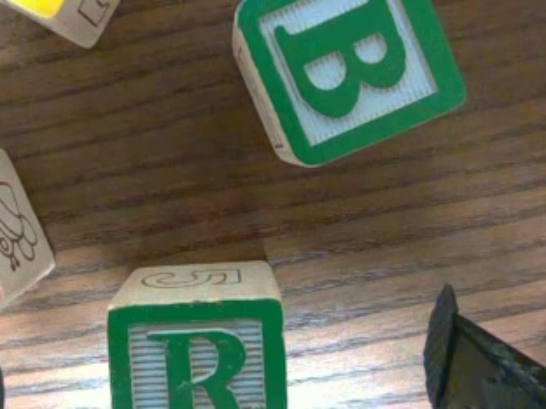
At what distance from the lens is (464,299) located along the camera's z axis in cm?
13.1

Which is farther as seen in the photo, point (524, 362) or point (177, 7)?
point (177, 7)

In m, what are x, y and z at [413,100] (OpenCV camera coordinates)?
(0.023, -0.017, 0.095)

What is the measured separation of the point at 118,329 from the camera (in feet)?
0.309

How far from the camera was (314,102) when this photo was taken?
9.3 cm

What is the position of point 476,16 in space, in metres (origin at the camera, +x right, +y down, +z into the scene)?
(0.043, -0.041, 0.125)

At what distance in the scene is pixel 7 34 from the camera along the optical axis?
4.58 inches

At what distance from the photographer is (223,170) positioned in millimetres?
124

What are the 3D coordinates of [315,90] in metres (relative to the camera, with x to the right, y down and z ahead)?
(0.007, -0.019, 0.093)

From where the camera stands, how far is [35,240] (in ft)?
0.377

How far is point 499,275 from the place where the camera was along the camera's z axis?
131mm

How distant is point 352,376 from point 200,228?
1.85 inches

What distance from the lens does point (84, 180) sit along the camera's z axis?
121mm

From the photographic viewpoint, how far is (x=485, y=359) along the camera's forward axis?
84 millimetres

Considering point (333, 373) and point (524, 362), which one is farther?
point (333, 373)

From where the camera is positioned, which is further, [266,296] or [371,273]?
[371,273]

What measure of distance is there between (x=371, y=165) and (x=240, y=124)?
0.030m

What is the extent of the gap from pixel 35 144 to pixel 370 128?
0.072 meters

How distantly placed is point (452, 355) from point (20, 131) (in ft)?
0.313

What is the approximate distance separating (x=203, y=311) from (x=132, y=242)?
3.6cm

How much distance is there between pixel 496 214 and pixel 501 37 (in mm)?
38
